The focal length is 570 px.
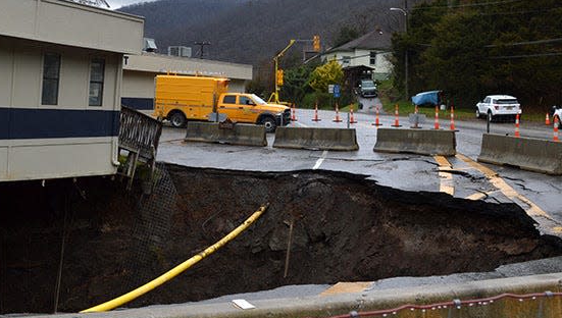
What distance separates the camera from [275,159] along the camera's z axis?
666 inches

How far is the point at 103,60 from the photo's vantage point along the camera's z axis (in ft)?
41.5

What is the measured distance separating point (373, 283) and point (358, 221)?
19.3ft

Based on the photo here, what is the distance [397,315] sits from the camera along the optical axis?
3.55m

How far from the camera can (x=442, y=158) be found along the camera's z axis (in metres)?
16.4

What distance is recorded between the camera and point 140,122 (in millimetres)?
13991

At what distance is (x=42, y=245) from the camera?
519 inches

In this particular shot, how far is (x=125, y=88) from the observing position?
98.6ft

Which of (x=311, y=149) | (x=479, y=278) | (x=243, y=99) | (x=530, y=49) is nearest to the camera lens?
(x=479, y=278)

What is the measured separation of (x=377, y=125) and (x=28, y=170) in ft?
67.0

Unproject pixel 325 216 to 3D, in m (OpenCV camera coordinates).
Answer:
(0.98, 1.28, 12.82)

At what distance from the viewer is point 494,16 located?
4362 centimetres

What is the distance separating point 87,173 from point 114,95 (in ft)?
6.33

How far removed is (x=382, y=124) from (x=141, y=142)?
1955cm

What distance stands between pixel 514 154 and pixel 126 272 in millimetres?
9964

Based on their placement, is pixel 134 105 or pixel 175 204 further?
pixel 134 105

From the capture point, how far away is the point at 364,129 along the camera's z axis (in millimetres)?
27135

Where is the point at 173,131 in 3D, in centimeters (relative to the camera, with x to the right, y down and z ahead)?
(-515, -130, 2684)

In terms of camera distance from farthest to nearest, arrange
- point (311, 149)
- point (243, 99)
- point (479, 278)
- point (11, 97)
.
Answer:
point (243, 99)
point (311, 149)
point (11, 97)
point (479, 278)

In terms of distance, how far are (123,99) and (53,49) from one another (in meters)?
18.4

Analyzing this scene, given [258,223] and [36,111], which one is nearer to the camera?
[36,111]

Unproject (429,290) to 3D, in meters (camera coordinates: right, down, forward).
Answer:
(0.94, 0.84, 3.74)
